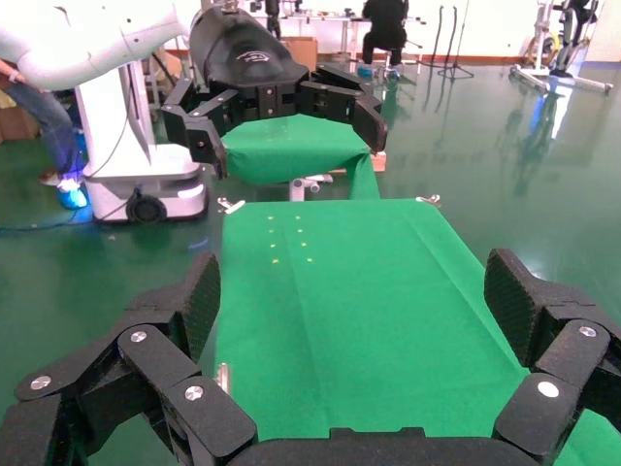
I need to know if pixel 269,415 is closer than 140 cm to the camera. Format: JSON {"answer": true}
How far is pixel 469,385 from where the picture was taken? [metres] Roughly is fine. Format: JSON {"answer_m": 0.63}
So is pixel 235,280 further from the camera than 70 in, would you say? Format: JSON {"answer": false}
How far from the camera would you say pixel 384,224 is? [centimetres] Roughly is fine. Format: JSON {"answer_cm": 102}
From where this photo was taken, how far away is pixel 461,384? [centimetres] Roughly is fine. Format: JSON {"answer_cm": 63}
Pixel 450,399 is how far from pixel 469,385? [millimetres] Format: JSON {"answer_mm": 41}
